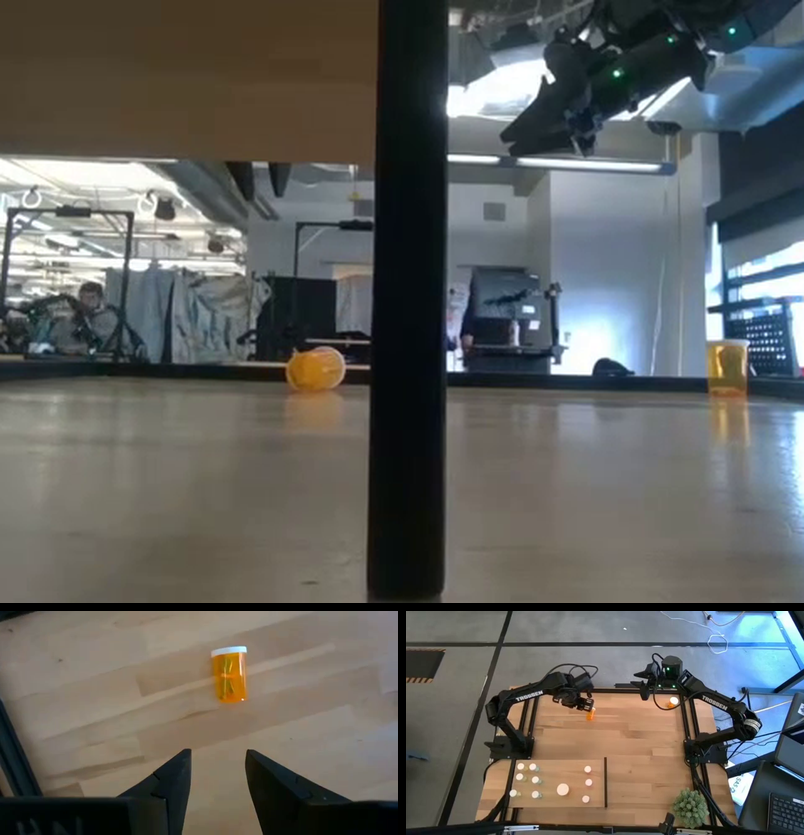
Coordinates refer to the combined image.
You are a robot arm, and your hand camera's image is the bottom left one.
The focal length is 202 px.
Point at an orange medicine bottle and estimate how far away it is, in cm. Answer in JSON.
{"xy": [229, 675], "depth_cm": 28.3}
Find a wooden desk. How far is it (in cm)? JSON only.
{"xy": [93, 704], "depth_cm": 28.9}
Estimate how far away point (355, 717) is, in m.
0.327
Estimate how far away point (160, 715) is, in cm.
30.2
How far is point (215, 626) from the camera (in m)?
0.294
